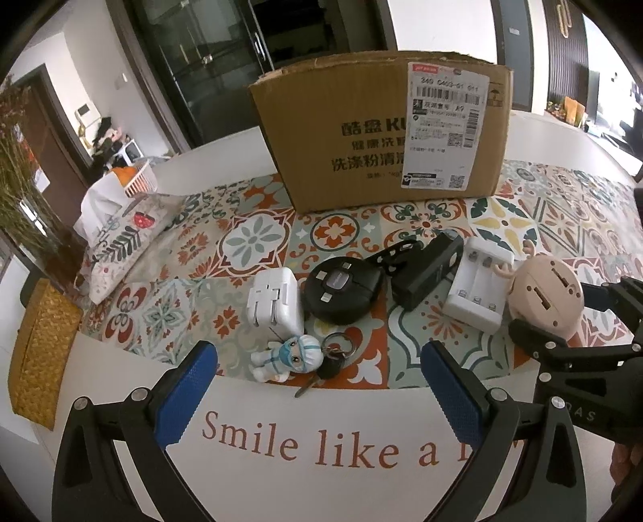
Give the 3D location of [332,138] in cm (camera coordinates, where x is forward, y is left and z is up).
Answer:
(19.5, -1.2, 11.8)

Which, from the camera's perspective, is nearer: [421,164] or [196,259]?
[421,164]

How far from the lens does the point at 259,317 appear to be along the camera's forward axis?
157 mm

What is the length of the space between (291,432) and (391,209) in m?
0.23

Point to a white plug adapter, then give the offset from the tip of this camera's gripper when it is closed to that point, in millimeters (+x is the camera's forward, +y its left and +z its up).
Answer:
(273, 300), offset (30, 30, 17)

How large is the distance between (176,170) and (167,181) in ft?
0.15

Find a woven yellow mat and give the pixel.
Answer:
[36,349]

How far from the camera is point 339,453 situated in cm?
13.1

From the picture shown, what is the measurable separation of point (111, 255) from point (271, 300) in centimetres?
31.0

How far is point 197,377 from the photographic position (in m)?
0.09

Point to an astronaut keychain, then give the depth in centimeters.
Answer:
(289,357), 15.5 centimeters

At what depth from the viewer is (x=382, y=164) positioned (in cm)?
21.2

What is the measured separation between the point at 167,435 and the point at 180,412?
12 millimetres

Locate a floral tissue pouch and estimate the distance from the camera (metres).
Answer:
[124, 240], 0.291 metres

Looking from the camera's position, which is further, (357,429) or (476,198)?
(476,198)

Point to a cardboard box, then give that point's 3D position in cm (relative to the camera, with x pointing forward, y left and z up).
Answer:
(385, 133), at (18.5, -5.8, 12.1)

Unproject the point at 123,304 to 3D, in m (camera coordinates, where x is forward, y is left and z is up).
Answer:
(0.273, 0.282, -0.046)

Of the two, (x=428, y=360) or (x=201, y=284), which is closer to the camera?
(x=428, y=360)

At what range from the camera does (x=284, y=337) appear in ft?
0.57

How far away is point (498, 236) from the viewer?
197 mm

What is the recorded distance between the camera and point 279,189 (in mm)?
323

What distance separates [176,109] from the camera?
1.26 meters
